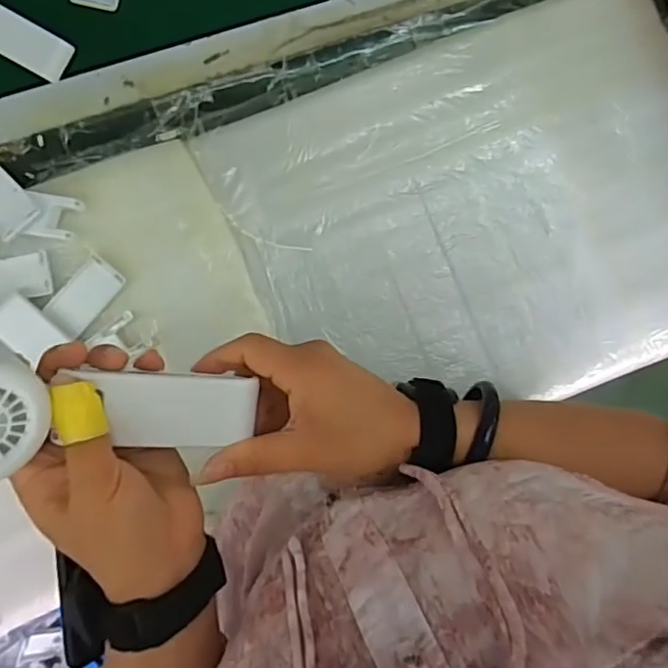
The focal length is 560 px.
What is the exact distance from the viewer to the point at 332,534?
12.12 inches

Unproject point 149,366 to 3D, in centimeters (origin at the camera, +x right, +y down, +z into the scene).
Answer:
(-10.4, 1.7, 32.2)

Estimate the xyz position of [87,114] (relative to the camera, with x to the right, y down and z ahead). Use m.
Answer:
(-0.229, -0.206, 0.507)

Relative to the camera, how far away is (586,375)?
54.6 centimetres

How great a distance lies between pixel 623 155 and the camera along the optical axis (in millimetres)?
519

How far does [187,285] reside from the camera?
0.517 meters

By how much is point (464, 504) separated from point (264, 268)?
316 mm

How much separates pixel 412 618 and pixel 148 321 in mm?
354

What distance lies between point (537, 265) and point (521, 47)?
217mm

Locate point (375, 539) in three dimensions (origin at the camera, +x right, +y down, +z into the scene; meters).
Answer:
(0.021, 0.100, 0.291)

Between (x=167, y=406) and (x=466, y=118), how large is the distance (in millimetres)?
389

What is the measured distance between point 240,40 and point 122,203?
19.1 centimetres

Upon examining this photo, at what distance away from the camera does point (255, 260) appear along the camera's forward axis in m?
0.523

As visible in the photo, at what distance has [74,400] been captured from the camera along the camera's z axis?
0.288m

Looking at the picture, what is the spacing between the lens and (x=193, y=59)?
509mm

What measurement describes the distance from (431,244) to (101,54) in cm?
36.0

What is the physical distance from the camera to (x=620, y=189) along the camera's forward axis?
1.701 feet

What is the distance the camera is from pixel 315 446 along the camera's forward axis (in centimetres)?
32.1
